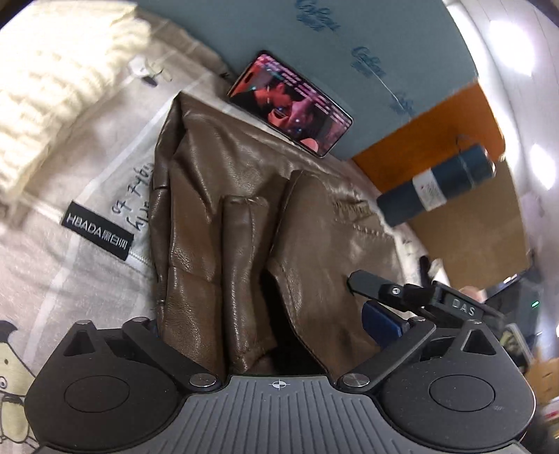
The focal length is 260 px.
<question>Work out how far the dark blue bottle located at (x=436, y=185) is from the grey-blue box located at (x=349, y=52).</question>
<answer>Close to 255 mm.</answer>
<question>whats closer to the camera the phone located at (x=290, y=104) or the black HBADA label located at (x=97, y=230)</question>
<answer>The black HBADA label is nearer the lens.</answer>
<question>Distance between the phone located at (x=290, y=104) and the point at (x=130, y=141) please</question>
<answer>The distance is about 201 mm.</answer>
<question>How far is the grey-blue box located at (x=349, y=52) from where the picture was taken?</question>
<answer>That's 239 mm.</answer>
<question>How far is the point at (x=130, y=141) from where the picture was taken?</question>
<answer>Its depth is about 148 mm.</answer>
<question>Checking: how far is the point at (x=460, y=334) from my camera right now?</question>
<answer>The camera is 74 mm from the point at (x=460, y=334).</answer>
